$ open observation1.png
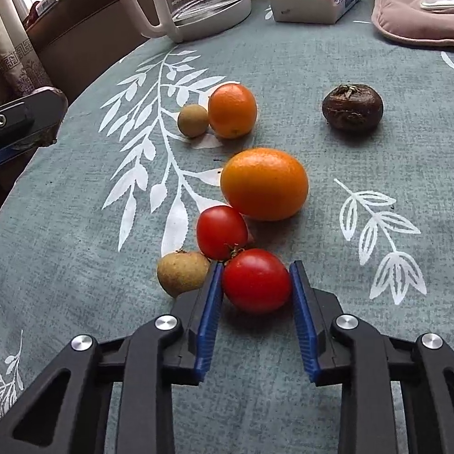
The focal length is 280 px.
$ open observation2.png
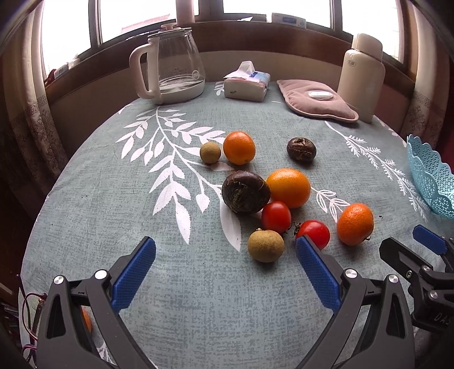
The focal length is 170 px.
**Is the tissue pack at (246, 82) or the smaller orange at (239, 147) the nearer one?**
smaller orange

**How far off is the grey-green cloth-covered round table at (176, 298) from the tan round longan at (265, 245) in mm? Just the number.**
77

